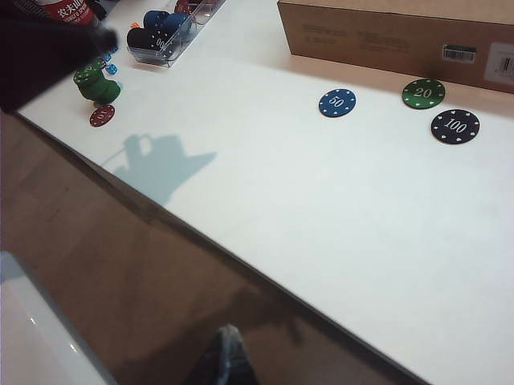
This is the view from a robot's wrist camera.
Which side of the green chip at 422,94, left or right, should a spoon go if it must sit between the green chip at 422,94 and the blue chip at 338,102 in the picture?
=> left
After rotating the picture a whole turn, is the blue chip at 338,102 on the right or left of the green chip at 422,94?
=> left
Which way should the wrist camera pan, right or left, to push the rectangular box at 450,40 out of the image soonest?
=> left
